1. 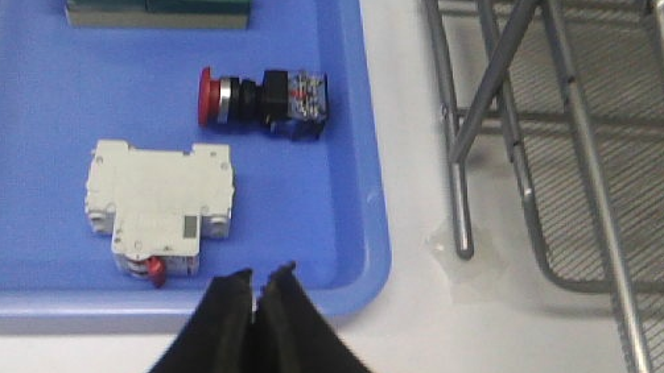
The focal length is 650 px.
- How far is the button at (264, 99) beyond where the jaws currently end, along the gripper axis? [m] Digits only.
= 0.273
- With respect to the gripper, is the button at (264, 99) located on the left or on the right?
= right
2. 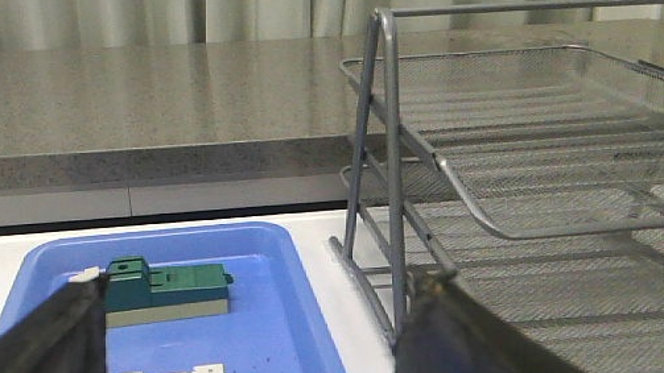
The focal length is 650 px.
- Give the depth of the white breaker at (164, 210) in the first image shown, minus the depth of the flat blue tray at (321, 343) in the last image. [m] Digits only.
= -0.158
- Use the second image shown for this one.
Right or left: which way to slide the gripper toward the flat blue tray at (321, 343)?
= right
